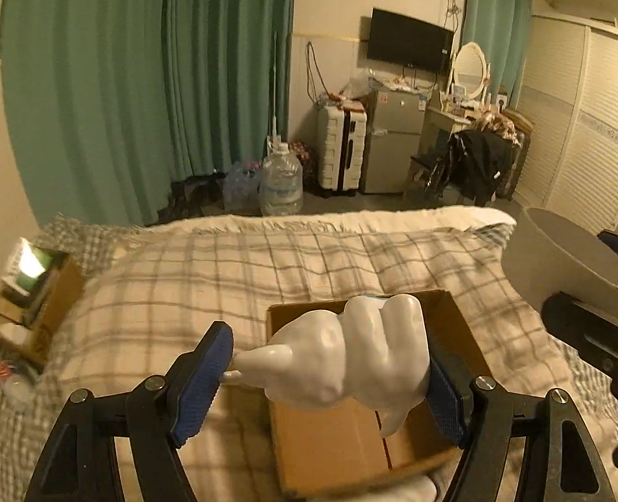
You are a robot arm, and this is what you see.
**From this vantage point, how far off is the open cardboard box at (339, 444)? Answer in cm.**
roughly 26 centimeters

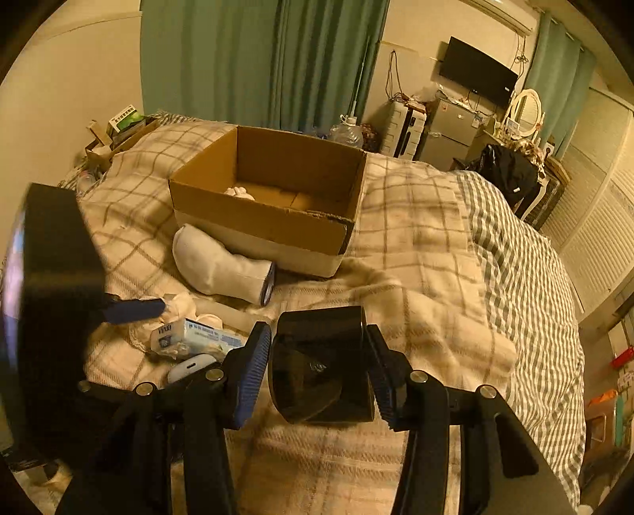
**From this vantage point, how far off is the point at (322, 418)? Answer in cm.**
roughly 11 centimeters

